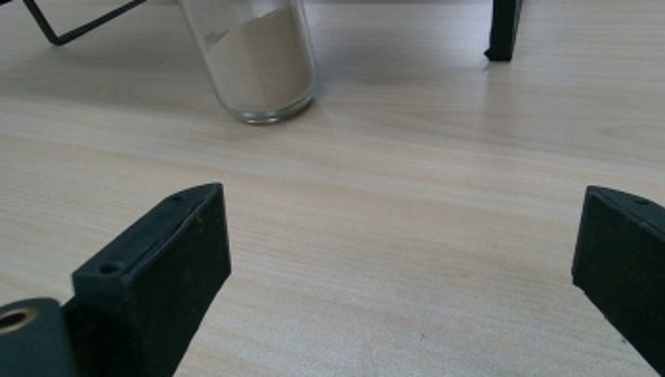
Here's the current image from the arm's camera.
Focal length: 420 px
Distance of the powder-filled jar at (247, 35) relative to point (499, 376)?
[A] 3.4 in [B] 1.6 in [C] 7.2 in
[C] 7.2 in

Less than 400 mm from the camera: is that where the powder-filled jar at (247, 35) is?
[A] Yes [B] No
[A] Yes

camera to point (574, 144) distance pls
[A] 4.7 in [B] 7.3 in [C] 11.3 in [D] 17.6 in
[B] 7.3 in

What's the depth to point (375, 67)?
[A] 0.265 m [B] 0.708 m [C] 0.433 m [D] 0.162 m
[A] 0.265 m

